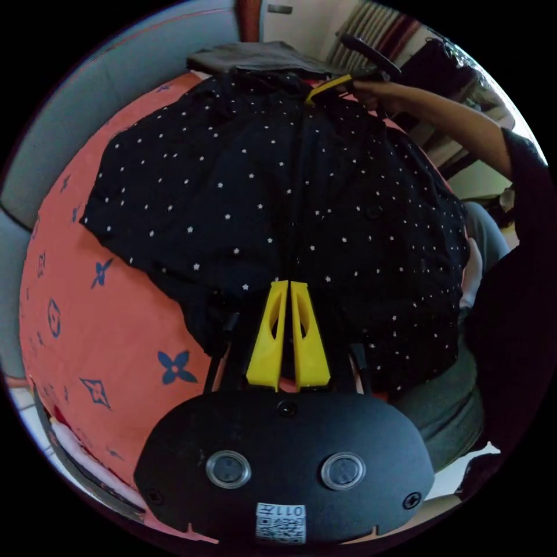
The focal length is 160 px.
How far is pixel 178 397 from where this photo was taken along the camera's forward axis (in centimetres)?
12.4
